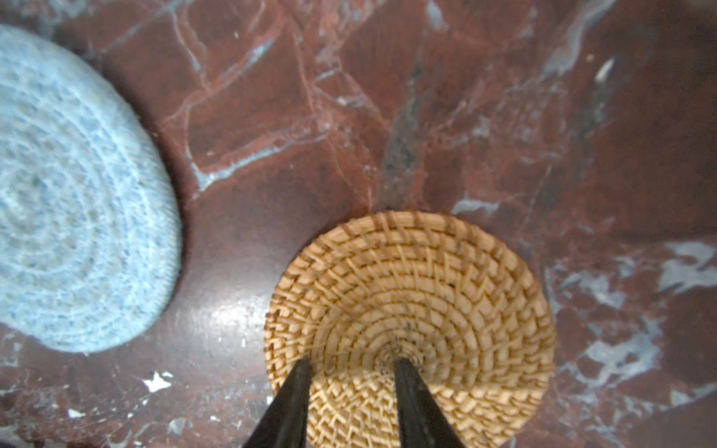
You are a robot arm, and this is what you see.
Prompt: Is the spot at pixel (452, 432) more distant from the camera than 0.027 m? (Y/N)
Response: Y

Prompt: Estimate how far from the lens the spot at pixel (55, 270) is.
Response: 0.094 m

Prompt: Say the depth of the spot at pixel (216, 319).
Response: 0.101 m

Prompt: Which is nearer to us in this shot, the spot at pixel (215, 16) or the spot at pixel (189, 289)?
Response: The spot at pixel (215, 16)

